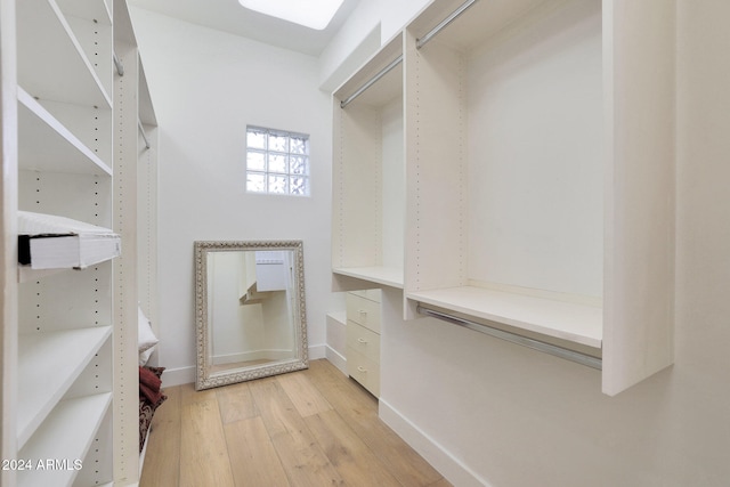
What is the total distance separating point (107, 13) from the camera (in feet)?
3.55

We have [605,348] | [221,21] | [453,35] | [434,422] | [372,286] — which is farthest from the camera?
[221,21]

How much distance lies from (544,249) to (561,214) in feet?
0.44

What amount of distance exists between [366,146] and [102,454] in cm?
189

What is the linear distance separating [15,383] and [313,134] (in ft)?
9.61

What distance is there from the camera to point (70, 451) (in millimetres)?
840

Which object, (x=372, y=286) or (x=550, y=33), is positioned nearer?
(x=550, y=33)

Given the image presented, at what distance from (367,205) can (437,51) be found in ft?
3.06

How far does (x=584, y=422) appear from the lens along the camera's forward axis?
1.04 m

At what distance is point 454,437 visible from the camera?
1.53 meters

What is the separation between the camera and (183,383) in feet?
8.54

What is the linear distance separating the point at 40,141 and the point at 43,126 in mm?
161

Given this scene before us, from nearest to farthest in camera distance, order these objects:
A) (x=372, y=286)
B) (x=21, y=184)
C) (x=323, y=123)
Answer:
(x=21, y=184)
(x=372, y=286)
(x=323, y=123)

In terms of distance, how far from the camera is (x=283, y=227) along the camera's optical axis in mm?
2969

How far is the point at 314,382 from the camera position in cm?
260

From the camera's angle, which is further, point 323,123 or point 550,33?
point 323,123

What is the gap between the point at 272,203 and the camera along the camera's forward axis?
2.91 metres

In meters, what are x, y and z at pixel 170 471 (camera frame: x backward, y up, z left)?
(-1.62, -1.14, 0.98)

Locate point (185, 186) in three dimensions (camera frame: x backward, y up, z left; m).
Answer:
(-2.61, 0.46, 1.45)

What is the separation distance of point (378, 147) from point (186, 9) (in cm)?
191

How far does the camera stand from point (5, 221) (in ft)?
1.42

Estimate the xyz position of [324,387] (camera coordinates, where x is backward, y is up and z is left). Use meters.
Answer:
(-2.53, -1.12, 0.32)

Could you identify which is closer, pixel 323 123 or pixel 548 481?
pixel 548 481
